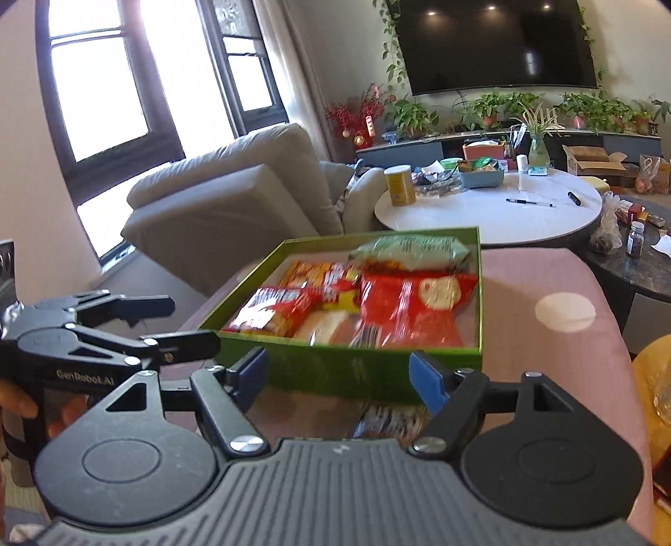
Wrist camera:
The distance from the camera to the spot at (298, 408) comes out to 10.9 in.
From the look of it, the spot at (273, 401) is 11.4 in from the camera.
The segment joining the spot at (464, 353) and the spot at (524, 333) has a length of 5.1 in.
From the camera's viewpoint, the farther of the spot at (464, 353) and the spot at (524, 333) is the spot at (524, 333).
The spot at (547, 165) lies at a distance from the spot at (298, 408) of about 48.0 in.
